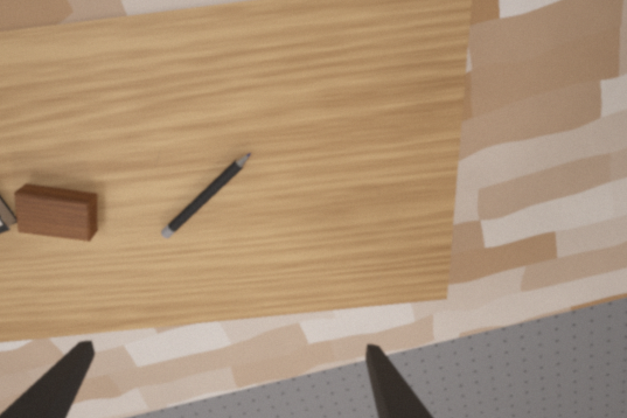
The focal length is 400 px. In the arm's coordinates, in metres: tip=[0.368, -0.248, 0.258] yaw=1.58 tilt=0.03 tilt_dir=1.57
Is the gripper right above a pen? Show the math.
Pen: pixel (204, 196)
Where the gripper would land: (249, 142)
Offset right in the image ≈ -0.035 m
Offset up in the image ≈ -0.042 m
Image right, in the arm's axes = (cos(yaw), sin(yaw)) = (cos(1.58), sin(1.58)) = (-0.009, 1.000)
Image up, in the arm's axes = (-sin(yaw), cos(yaw)) = (-1.000, -0.009)
Move = offset right × image right + offset up × image up = -0.035 × (-0.009, 1.000) + (-0.042) × (-1.000, -0.009) = (0.042, -0.035) m
New position = tip + move = (0.368, -0.248) + (0.042, -0.035) = (0.410, -0.283) m
Length of the move = √(0.042² + (-0.035)²) = 0.055 m
Lined up (within 0.02 m)? 0.055 ≥ 0.02, so no
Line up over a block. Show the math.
Block: pixel (56, 211)
Where the gripper would land: (249, 142)
Offset right in the image ≈ -0.147 m
Offset up in the image ≈ -0.049 m
Image right, in the arm's axes = (cos(yaw), sin(yaw)) = (cos(1.58), sin(1.58)) = (-0.009, 1.000)
Image up, in the arm's axes = (-sin(yaw), cos(yaw)) = (-1.000, -0.009)
Move = offset right × image right + offset up × image up = -0.147 × (-0.009, 1.000) + (-0.049) × (-1.000, -0.009) = (0.050, -0.147) m
New position = tip + move = (0.368, -0.248) + (0.050, -0.147) = (0.418, -0.395) m
Length of the move = √(0.050² + (-0.147)²) = 0.155 m
Lined up before moving (within 0.02 m)? 0.155 ≥ 0.02, so no
